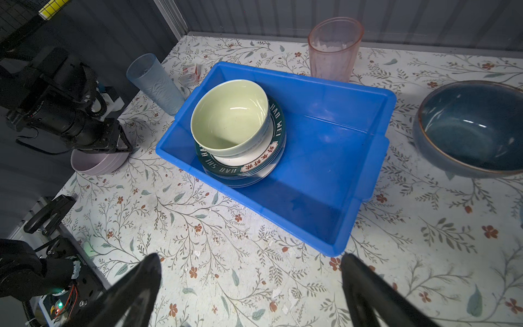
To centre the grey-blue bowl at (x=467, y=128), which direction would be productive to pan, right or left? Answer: Right
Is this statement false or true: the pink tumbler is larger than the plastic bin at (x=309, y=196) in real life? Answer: False
